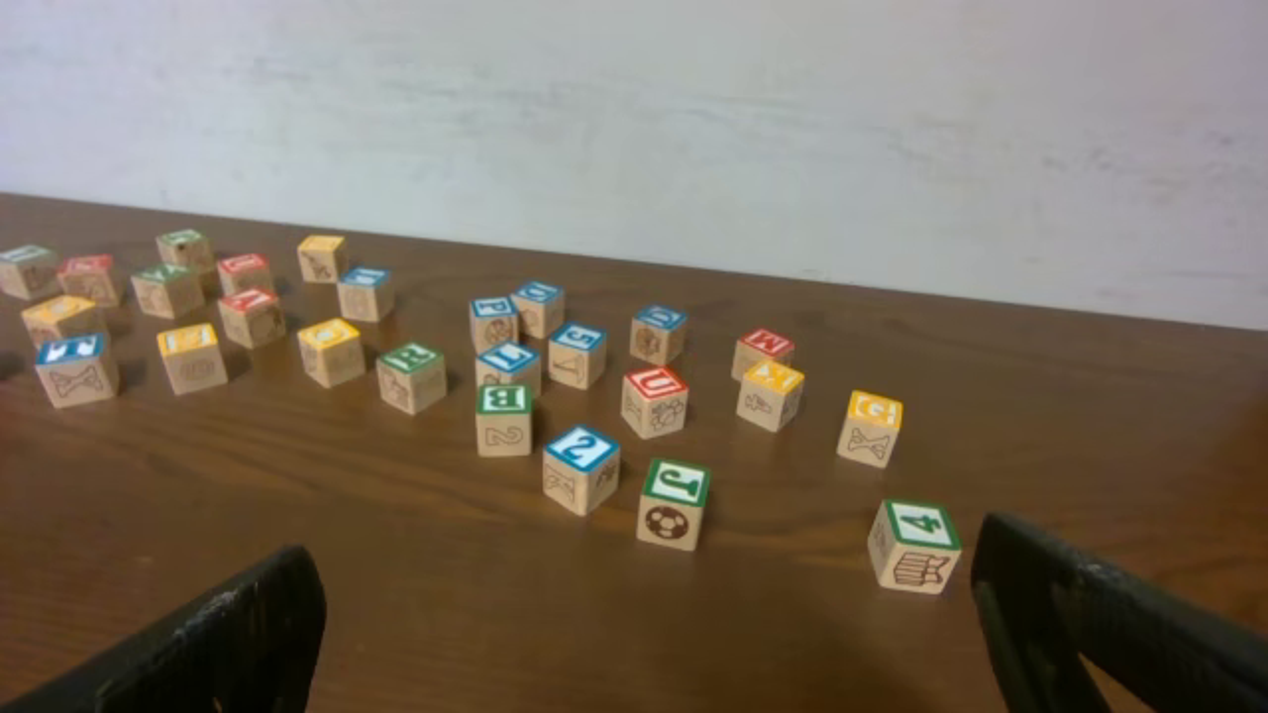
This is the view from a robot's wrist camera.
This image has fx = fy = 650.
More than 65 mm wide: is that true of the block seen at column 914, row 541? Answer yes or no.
No.
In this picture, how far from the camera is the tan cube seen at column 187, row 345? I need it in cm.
The distance between the lens and the tan cube seen at column 187, row 345 is 38.9 cm.
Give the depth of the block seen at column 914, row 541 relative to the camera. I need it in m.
The camera is separated from the block seen at column 914, row 541 by 0.294 m.
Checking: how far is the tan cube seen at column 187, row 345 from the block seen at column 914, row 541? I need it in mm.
Taking depth into account, the tan cube seen at column 187, row 345 and the block seen at column 914, row 541 are 421 mm apart.
